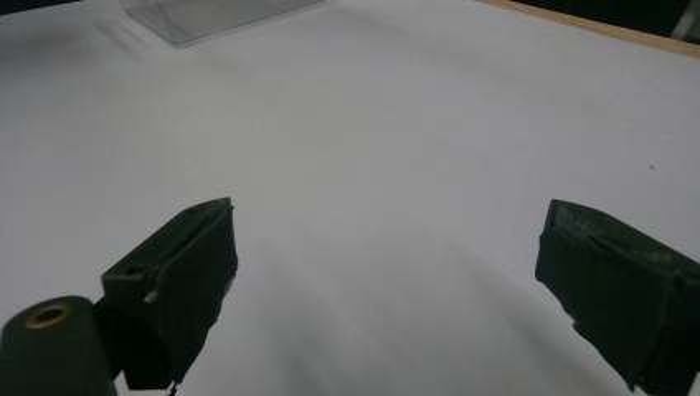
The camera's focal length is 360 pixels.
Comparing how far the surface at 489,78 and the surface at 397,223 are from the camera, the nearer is the surface at 397,223.
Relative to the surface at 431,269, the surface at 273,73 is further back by 14 cm.
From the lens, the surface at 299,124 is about 25 cm away.
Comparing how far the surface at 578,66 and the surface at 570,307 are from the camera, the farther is the surface at 578,66.
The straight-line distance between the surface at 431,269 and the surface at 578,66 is 25 cm.
